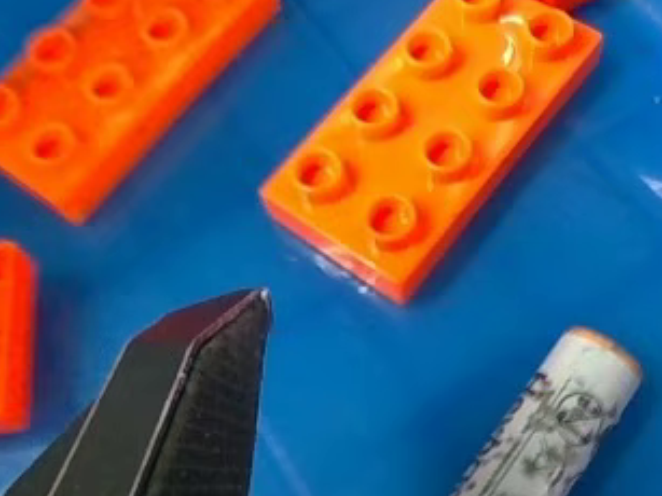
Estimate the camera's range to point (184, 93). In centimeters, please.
approximately 17.2 cm
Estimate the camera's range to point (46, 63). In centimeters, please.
approximately 17.1 cm
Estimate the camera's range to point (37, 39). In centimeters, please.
approximately 17.1 cm
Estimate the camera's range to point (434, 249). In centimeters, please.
approximately 14.8 cm
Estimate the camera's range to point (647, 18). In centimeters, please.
approximately 17.1 cm
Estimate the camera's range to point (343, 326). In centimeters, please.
approximately 14.8 cm
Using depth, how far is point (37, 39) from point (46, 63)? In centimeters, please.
approximately 0.5 cm
